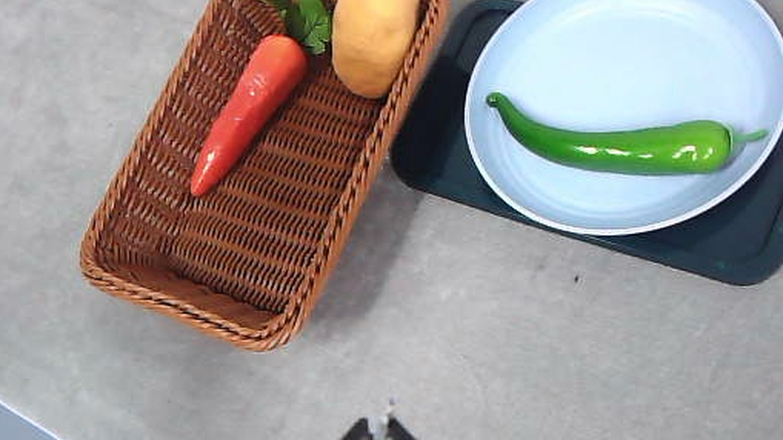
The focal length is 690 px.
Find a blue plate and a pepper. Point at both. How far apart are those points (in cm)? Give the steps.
Blue plate: pixel (734, 28), depth ≈ 44.3 cm
Pepper: pixel (614, 145), depth ≈ 43.5 cm
Difference in the image plane ≈ 11.0 cm
Depth difference = 44.3 - 43.5 = 0.8 cm
Straight-line distance = √(difference in the image plane² + depth difference²) = √(11.0² + 0.8²) = 11.0 cm
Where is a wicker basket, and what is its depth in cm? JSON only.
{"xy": [151, 265], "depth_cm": 52.1}
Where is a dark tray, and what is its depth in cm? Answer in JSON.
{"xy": [780, 237], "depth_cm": 41.4}
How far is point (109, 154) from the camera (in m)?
0.610
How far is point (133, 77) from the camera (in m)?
0.630
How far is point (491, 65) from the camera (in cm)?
48.7
